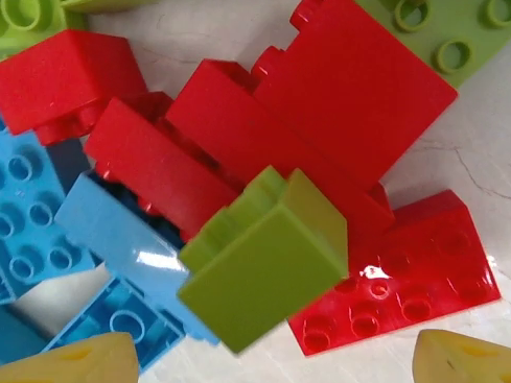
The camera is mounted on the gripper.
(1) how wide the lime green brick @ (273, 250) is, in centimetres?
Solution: About 2.8 cm
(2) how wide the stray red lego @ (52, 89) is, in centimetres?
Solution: About 2.5 cm
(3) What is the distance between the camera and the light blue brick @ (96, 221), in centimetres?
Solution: About 12.0 cm
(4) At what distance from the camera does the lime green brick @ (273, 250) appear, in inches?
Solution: About 3.1 in
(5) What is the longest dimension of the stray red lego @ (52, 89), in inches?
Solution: About 1.7 in
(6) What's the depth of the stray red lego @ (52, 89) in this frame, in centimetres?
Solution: About 11.1 cm
